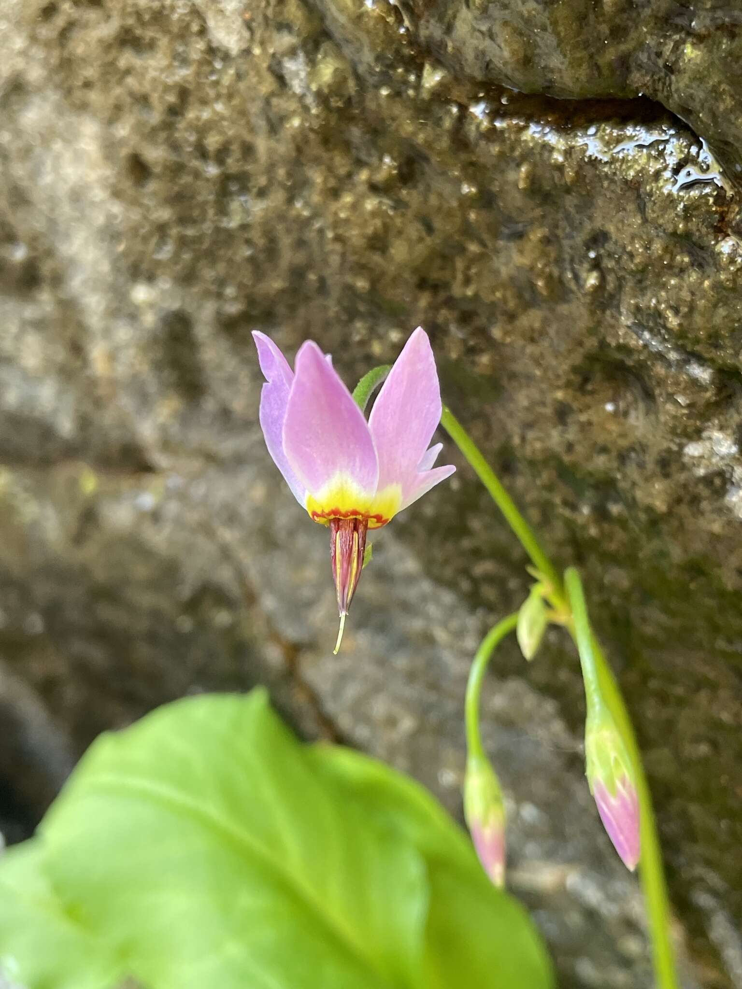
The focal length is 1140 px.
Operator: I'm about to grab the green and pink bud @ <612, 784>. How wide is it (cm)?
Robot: 0.4 cm
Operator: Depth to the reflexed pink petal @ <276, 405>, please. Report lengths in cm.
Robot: 8.3 cm
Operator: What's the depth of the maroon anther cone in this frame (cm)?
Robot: 8.7 cm
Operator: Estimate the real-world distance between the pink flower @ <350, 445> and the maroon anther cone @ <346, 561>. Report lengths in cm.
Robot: 1.2 cm
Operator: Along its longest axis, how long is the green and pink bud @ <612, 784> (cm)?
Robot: 1.4 cm
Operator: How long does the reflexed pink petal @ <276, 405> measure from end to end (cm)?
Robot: 1.3 cm
